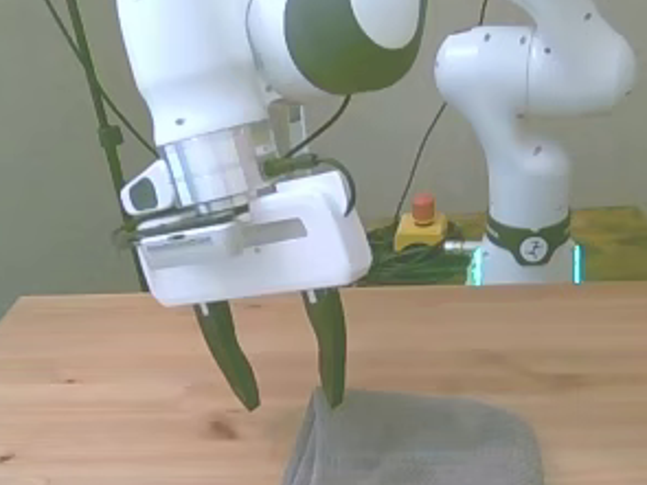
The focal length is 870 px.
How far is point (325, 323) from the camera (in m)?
0.67
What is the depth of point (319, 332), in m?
0.66
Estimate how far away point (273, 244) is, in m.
0.64
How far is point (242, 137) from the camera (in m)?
0.62
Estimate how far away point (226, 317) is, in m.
0.71
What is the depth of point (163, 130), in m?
0.62
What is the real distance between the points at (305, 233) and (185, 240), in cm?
11.7
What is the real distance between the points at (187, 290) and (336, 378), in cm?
14.0
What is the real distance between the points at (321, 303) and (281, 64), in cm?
17.5
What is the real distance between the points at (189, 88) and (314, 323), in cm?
19.0
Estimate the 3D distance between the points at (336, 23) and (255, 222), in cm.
15.6
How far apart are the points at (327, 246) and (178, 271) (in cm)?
14.6
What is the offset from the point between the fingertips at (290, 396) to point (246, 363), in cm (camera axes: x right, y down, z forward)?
-3.9, -2.7, 1.6
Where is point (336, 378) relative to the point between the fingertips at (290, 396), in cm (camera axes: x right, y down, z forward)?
4.0, -1.5, -2.7
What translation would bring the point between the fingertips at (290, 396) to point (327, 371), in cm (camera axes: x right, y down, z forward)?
3.4, -2.1, -4.0
